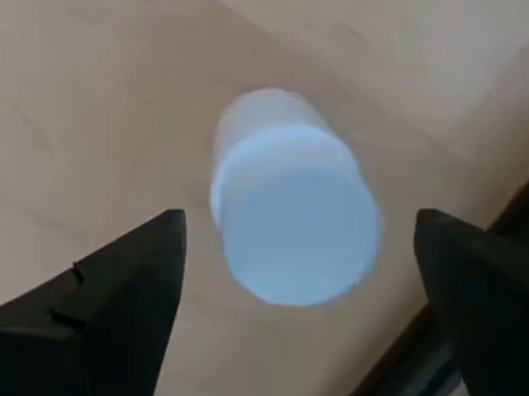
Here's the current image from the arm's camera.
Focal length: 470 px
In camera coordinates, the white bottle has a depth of 4 inches.
